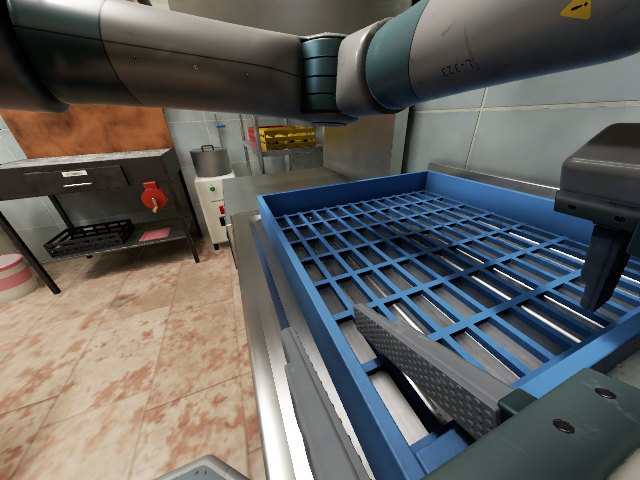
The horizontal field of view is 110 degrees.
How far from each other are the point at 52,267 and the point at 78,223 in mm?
451

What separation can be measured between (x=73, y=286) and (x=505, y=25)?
2.67 meters

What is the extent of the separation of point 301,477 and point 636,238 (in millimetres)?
244

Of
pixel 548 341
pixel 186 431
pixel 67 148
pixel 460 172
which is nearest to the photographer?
pixel 548 341

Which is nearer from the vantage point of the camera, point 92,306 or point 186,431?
point 186,431

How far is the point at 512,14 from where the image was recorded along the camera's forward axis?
0.385ft

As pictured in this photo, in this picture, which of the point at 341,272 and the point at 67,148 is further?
the point at 67,148

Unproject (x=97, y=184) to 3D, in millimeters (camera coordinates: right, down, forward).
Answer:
(-1476, -368, 1507)

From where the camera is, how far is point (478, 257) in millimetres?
353

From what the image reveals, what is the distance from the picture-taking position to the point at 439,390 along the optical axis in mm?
116

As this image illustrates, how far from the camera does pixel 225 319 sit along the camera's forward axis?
143.0 centimetres

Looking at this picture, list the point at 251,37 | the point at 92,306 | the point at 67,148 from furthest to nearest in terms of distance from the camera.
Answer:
1. the point at 67,148
2. the point at 92,306
3. the point at 251,37

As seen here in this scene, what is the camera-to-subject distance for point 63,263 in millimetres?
2092

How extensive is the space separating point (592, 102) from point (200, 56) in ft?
2.01

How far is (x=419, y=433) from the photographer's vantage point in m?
0.17

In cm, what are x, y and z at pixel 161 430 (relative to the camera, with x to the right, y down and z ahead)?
(-64.7, 77.8, 92.8)

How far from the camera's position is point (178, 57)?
230 millimetres

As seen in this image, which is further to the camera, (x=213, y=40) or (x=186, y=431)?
(x=186, y=431)

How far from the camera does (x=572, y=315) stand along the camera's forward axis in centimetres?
25.6

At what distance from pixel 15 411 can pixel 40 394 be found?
7.9cm

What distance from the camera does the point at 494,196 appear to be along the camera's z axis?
19.11 inches

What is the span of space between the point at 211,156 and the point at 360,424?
6.863 ft

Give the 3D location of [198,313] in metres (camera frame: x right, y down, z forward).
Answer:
(-0.793, 0.480, 1.483)
